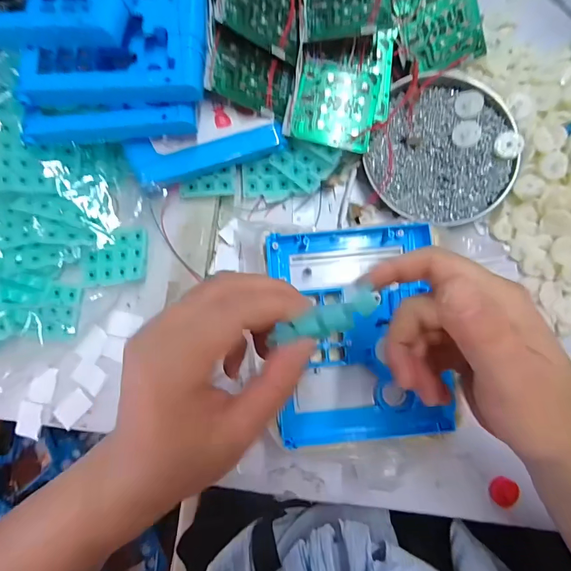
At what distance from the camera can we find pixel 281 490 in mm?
309

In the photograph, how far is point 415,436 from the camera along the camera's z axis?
0.28 meters

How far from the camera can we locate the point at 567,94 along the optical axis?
32.5 cm

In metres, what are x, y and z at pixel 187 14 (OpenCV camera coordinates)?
(-0.072, -0.199, 0.265)

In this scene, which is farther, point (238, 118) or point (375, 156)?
point (375, 156)

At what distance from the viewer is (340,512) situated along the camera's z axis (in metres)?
0.35

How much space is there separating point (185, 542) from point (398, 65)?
0.55 metres

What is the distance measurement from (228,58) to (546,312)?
345 millimetres

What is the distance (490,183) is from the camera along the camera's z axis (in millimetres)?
317

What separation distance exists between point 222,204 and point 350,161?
0.403 feet

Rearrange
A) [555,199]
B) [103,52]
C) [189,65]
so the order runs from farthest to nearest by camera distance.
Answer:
[555,199]
[103,52]
[189,65]

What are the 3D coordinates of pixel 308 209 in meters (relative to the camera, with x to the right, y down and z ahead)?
(0.022, -0.071, 0.337)

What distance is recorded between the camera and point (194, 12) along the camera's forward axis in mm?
268

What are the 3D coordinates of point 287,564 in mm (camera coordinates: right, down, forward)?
(1, 184, 239)

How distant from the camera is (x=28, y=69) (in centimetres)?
25.3

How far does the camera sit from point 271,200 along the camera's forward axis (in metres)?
0.34

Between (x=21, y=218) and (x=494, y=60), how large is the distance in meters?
0.46

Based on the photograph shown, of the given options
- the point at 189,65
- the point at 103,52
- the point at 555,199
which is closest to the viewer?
the point at 189,65

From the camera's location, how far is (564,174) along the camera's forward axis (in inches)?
12.08

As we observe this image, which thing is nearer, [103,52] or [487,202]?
[103,52]

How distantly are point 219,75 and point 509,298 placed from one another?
0.843 ft

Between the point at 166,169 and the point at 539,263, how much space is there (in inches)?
13.05

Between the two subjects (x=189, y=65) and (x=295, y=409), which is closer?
(x=189, y=65)
